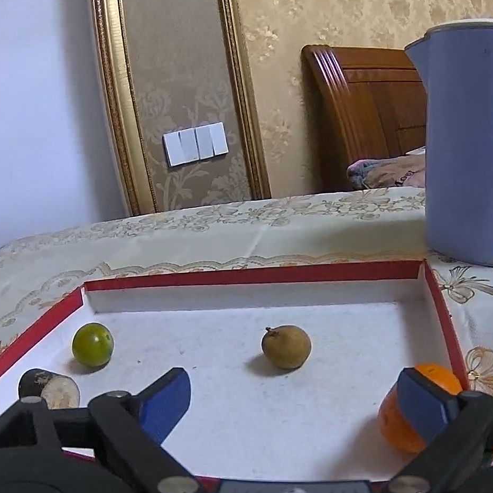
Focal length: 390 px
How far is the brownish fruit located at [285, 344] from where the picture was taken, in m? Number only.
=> 0.242
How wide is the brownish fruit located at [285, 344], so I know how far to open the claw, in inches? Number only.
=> 1.2
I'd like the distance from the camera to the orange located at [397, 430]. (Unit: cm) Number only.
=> 16.0
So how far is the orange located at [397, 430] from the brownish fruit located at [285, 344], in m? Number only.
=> 0.100
